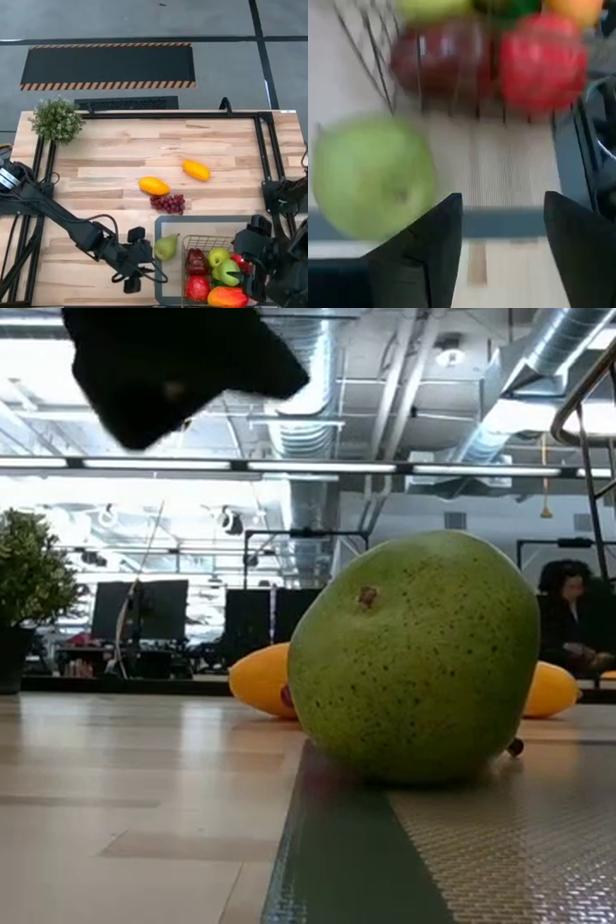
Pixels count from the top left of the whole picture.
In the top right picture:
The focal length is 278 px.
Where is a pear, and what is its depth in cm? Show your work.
Position in the image: (372, 177)
Endpoints: (311, 177), (435, 177)
Span in pixels = 435 - 311 = 124 px
Actual span ≈ 7.1 cm
Distance from the camera = focal length × actual span / span in pixels = 278 × 7.1 / 124 = 15.9 cm
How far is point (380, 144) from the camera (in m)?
0.162
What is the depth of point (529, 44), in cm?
21.6
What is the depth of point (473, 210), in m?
0.227
